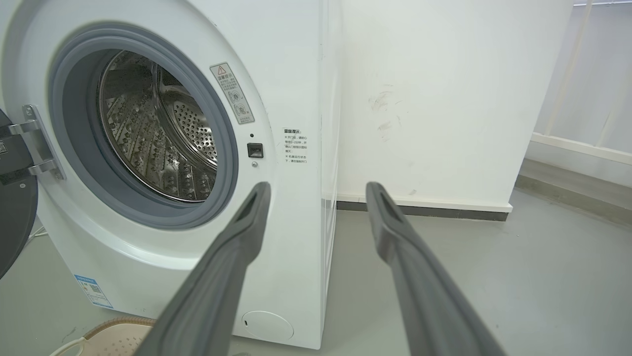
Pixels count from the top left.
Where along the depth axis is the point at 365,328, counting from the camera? Around 0.601 meters.
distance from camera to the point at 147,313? Around 0.580 meters.
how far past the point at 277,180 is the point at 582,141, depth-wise Around 0.804 meters.
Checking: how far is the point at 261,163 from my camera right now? Around 0.365 meters.
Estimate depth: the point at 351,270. Around 0.773 meters.
